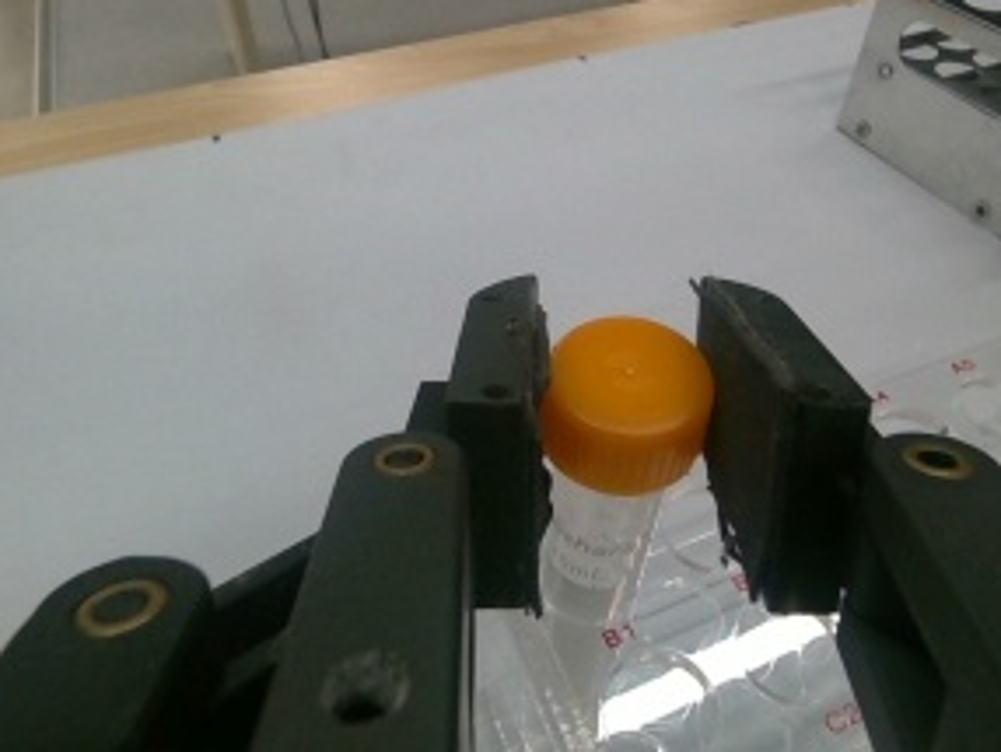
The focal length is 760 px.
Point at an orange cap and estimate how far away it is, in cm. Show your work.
Pixel: (628, 400)
Edges: (549, 388), (706, 425)
Size in pixels = √((706 − 549)² + (425 − 388)²) = 161 px
Physical size ≈ 2.0 cm
Depth = focal length × physical size / size in pixels = 760 × 2.0 / 161 = 9.4 cm
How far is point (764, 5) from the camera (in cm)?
54.1
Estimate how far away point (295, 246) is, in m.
0.301
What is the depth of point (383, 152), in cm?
35.3
